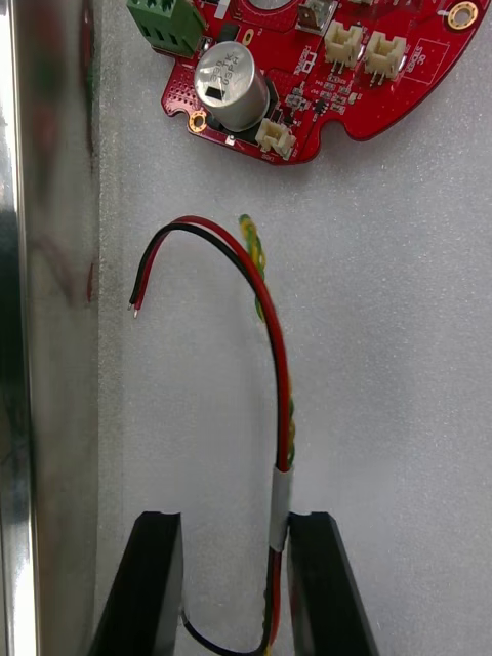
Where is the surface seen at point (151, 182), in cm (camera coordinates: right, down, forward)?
(-2.7, -4.5, 12.5)

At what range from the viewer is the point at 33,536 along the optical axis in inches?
4.47

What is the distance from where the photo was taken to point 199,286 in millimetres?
125

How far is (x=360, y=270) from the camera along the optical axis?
0.12 metres

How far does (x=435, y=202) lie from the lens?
11.1cm

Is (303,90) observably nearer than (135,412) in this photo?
Yes

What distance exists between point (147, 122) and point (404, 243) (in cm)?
8.5

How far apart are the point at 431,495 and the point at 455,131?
10.3cm

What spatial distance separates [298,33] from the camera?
0.10 meters

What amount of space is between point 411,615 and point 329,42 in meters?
0.16

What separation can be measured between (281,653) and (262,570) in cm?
2.8

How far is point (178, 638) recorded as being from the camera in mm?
133

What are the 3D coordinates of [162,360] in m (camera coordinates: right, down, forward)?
(-0.024, 0.010, 0.129)

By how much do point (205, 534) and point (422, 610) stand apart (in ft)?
0.23

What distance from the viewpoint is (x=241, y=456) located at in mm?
126

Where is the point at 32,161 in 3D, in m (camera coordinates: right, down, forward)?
(-0.055, -0.044, 0.107)

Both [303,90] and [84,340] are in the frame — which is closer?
[303,90]

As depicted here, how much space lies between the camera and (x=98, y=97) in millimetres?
126

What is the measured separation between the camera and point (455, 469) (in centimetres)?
11.5

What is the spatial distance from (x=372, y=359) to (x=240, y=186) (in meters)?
0.06
